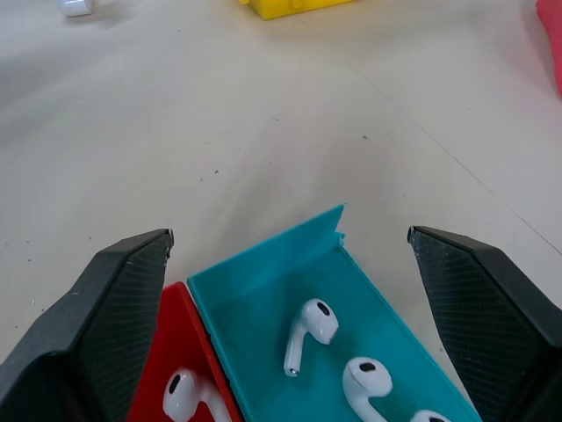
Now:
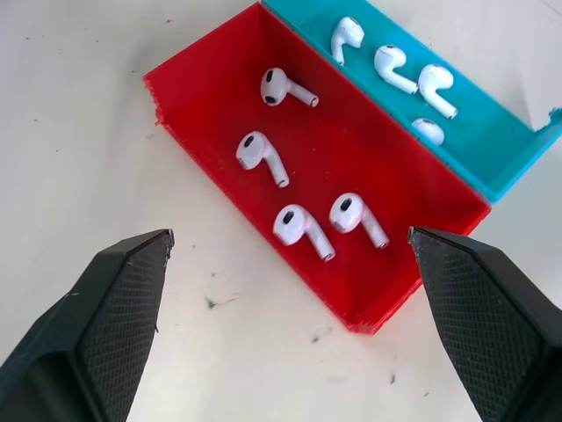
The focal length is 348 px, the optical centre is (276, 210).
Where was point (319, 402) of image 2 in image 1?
out of view
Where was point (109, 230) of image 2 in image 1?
out of view
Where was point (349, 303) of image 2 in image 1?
out of view
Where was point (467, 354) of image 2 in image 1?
on the gripper
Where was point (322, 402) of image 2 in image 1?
out of view
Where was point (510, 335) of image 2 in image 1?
on the gripper
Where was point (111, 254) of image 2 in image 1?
on the gripper
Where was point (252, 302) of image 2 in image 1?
out of view
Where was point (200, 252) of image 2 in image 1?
out of view
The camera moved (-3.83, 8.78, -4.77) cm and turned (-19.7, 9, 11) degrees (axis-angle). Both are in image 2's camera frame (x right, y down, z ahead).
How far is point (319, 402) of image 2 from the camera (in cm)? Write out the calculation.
In image 1: out of view, so can't triangulate
Estimated depth ≈ 18.3 cm
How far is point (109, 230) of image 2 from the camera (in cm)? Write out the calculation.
In image 1: out of view, so can't triangulate
Estimated depth ≈ 22.1 cm
